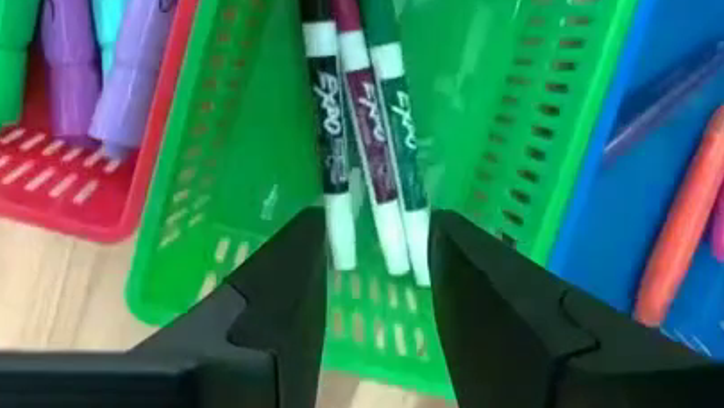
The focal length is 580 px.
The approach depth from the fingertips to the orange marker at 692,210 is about 0.094 m.
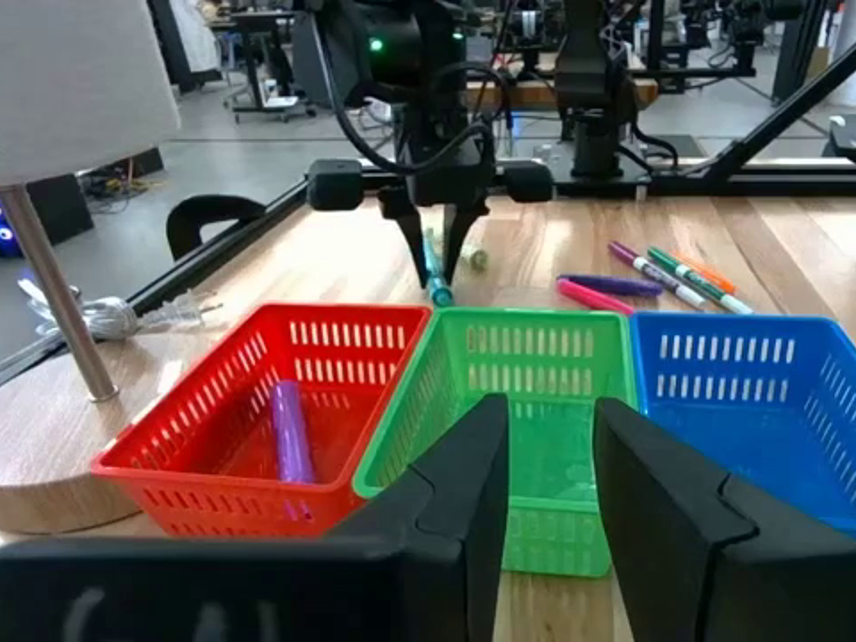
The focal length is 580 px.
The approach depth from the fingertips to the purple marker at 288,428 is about 0.176 m.
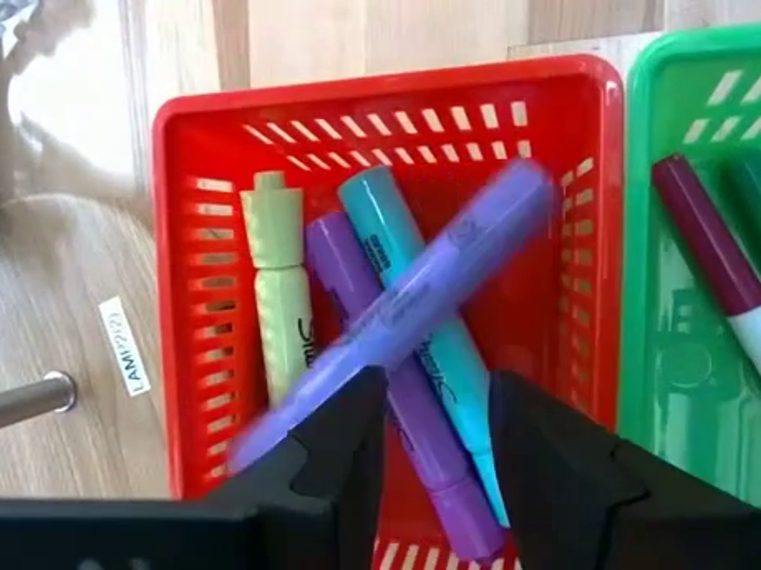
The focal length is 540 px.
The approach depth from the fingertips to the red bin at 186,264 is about 0.046 m.
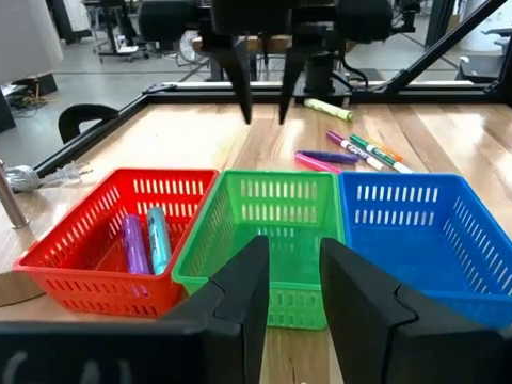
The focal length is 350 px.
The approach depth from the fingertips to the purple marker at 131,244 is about 0.176 m.
